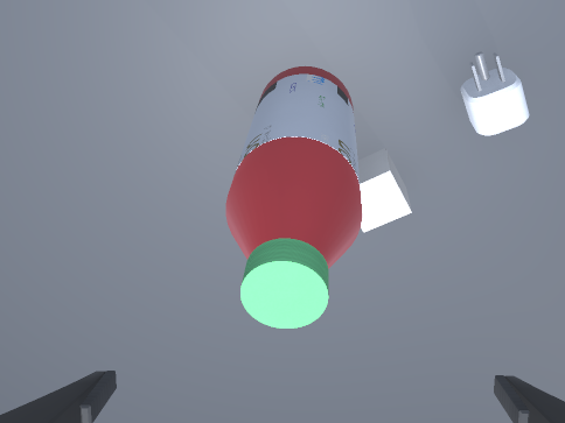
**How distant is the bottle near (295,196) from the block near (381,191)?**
roughly 12.5 centimeters

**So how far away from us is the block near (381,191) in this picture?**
About 31.3 centimeters from the camera.

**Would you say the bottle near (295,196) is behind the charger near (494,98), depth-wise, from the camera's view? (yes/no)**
no

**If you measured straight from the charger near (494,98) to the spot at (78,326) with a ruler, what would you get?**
Best guess: 35.1 centimeters.

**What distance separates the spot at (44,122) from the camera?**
Close to 34.3 centimeters.

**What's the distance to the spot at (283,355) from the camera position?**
About 43.7 centimeters from the camera.

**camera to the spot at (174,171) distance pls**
I'd estimate 35.4 centimeters.

